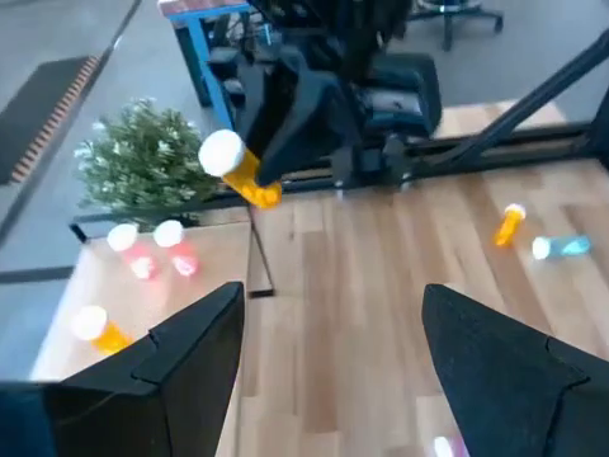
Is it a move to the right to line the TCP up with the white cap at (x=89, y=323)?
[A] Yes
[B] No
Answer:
[B] No
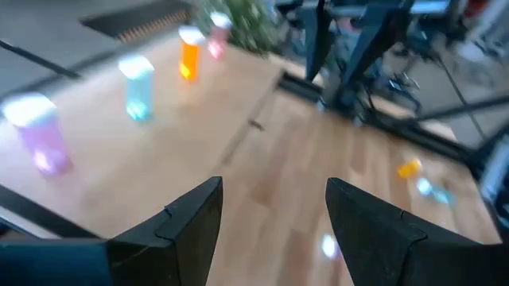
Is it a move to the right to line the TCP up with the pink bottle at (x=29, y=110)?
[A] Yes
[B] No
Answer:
[B] No
